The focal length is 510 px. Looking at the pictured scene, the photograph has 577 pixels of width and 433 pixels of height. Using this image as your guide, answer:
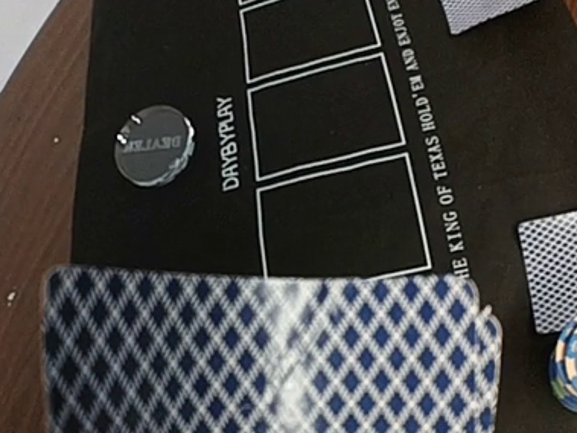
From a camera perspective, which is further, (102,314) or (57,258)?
(57,258)

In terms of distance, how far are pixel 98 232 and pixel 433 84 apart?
0.818ft

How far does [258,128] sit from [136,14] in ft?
0.576

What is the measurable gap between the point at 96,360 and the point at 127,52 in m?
0.390

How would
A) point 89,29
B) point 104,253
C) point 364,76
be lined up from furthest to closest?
point 89,29 → point 104,253 → point 364,76

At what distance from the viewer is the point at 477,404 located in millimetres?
59

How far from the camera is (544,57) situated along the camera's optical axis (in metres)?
0.284

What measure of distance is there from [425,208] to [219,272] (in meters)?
0.128

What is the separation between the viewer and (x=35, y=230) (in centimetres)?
38.4

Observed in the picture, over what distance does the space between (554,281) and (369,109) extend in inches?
5.95

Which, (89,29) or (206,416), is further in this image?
(89,29)

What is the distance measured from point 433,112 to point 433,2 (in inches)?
3.50

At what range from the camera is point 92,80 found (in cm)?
40.6

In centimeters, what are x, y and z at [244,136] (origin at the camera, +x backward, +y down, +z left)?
(-33.7, -5.3, 2.9)

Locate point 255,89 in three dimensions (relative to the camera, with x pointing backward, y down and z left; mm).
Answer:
(-347, -88, 23)

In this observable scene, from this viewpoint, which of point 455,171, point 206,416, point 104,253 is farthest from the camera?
point 104,253

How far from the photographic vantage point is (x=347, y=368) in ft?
0.196

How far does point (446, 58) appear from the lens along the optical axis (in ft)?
1.005

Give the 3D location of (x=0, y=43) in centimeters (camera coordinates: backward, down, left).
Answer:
(-45.8, -18.6, 29.7)

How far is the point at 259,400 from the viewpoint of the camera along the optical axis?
58 mm

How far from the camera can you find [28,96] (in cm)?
44.7

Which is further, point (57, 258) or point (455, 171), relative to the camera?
point (57, 258)

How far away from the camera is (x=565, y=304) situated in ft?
0.763
